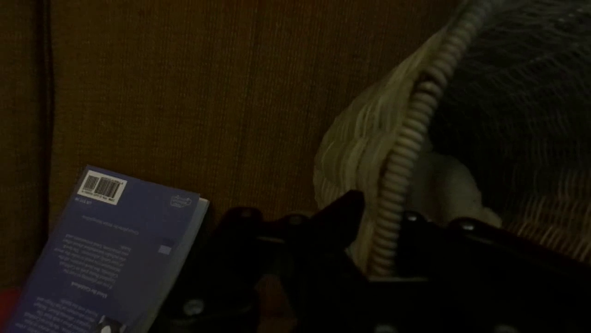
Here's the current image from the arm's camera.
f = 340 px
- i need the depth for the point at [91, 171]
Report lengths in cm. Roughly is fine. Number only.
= 40
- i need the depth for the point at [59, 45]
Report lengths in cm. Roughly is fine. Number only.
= 39
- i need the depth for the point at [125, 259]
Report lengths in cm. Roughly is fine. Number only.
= 37
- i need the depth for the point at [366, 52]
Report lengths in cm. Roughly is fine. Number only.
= 39
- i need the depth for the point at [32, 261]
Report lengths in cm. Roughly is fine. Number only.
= 42
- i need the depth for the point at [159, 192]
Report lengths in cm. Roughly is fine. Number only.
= 39
